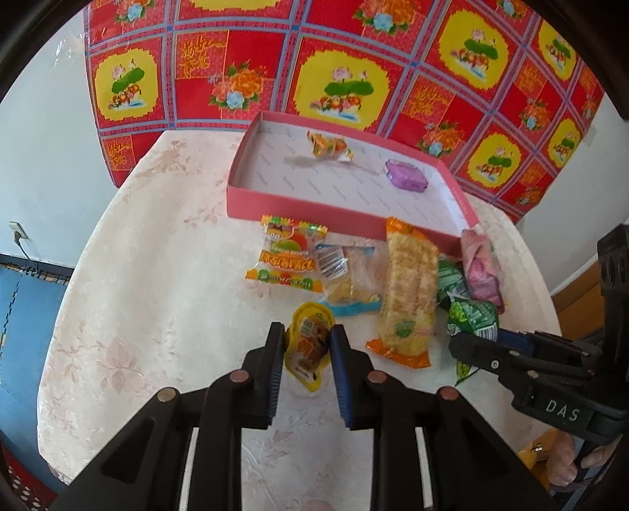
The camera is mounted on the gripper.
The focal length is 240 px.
Looking at the orange-and-yellow gummy packet near 287,260 and the orange candy packet near 328,146, the camera sits closer to the orange-and-yellow gummy packet.
Looking at the purple box near 405,175 and the long cracker pack near 409,291, the camera sits closer to the long cracker pack.
Looking at the pale floral table near 157,307 and the small yellow snack cup near 308,346, the camera sits closer to the small yellow snack cup.
Looking at the spot at 284,413 and the spot at 371,280, the camera sits closer to the spot at 284,413.
Looking at the spot at 421,333 and the spot at 199,163, the camera sits closer to the spot at 421,333.
The spot at 407,369 appears at a camera distance of 15.3 cm.
